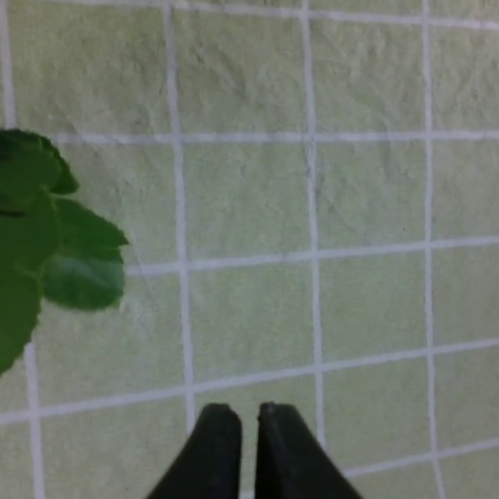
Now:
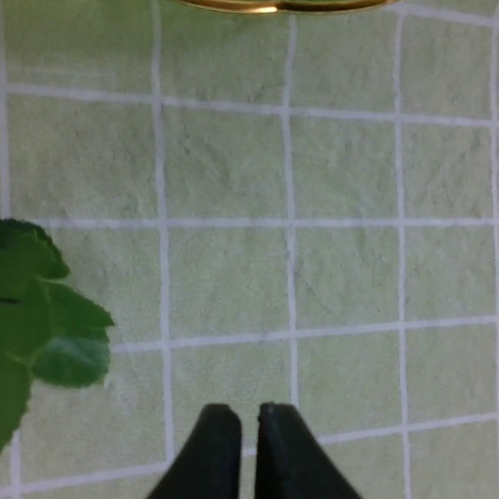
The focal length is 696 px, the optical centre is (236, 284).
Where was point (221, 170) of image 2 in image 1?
[236, 80]
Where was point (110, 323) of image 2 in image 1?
[124, 242]
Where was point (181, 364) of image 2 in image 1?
[198, 286]
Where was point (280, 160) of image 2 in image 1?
[300, 69]
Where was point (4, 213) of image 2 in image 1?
[8, 125]
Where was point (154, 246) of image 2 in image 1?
[168, 162]
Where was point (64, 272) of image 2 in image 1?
[73, 186]
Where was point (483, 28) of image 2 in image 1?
out of view
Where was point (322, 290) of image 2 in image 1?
[344, 209]
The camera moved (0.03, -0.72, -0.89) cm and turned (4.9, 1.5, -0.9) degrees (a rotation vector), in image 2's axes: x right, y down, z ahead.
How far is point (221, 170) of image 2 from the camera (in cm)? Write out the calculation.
Match in image 1: (236, 80)
Lens distortion: small
Corrected for the turn = (236, 80) rotated by (-4.9, -1.5, 0.9) degrees = (221, 143)
Shift in y = 143 − 170 = -27 px
Pixels from centre = 143 − 284 = -141 px
Depth = (focal length × move down − pixels from centre × move ahead) ÷ shift = (696 × (-0.72) − (-141) × (-0.89)) ÷ (-27) = (-501.12 − 125.49) ÷ (-27) = -626.61 ÷ (-27) = 23.2 cm
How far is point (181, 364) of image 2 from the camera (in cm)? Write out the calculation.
Match in image 1: (198, 286)
Lens distortion: small
Corrected for the turn = (198, 286) rotated by (-4.9, -1.5, 0.9) degrees = (179, 345)
Shift in y = 345 − 364 = -19 px
Pixels from centre = 345 − 284 = 61 px
Depth = (focal length × move down − pixels from centre × move ahead) ÷ shift = (696 × (-0.72) − 61 × (-0.89)) ÷ (-19) = (-501.12 − (-54.29)) ÷ (-19) = -446.83 ÷ (-19) = 23.5 cm
